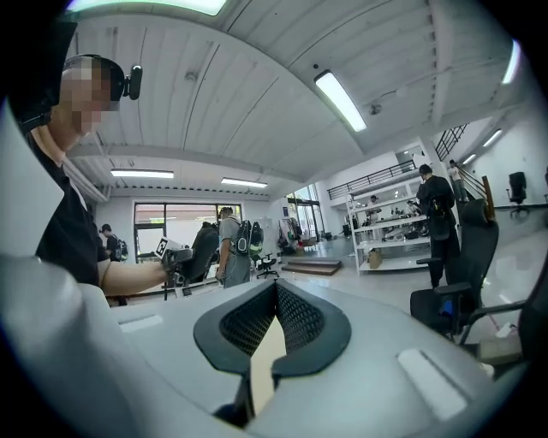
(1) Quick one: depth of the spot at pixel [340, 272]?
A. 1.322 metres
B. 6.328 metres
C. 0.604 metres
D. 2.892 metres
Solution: D. 2.892 metres
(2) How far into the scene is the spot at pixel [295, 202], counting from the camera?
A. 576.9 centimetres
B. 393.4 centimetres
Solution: A. 576.9 centimetres
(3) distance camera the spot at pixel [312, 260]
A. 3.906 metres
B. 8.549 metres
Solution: A. 3.906 metres
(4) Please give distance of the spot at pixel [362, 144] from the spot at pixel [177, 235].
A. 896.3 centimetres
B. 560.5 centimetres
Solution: B. 560.5 centimetres
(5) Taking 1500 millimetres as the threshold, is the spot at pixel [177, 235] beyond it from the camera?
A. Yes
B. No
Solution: A. Yes
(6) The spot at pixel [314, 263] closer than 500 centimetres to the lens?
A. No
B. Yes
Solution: B. Yes
